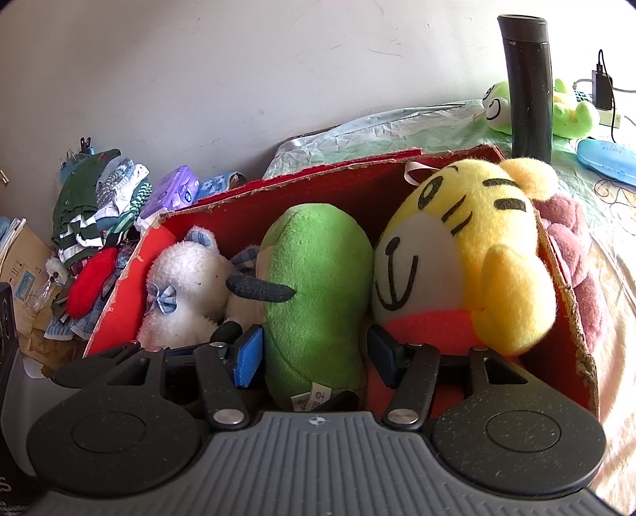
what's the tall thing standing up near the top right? It's a black cylindrical flask.
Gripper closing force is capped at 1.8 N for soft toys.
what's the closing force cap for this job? 1.8 N
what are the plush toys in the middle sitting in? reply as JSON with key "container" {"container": "open cardboard box with a red interior"}
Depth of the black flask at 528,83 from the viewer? 8.7 inches
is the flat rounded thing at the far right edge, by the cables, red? No, the flat rounded thing by the cables is blue.
